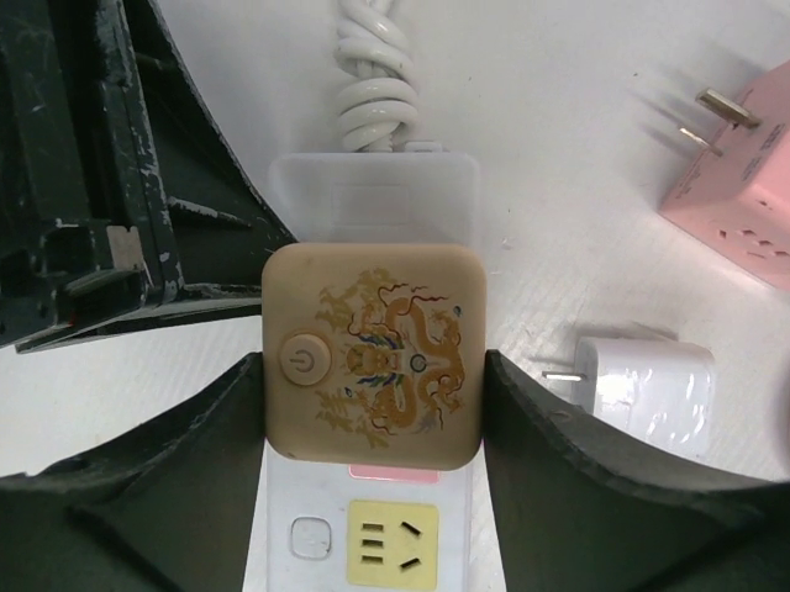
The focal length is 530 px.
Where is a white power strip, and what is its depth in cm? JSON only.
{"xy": [315, 490], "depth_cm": 20.1}
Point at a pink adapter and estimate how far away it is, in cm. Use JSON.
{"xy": [788, 191], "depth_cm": 14.8}
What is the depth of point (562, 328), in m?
0.217
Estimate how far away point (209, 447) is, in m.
0.091
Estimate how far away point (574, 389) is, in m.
0.213
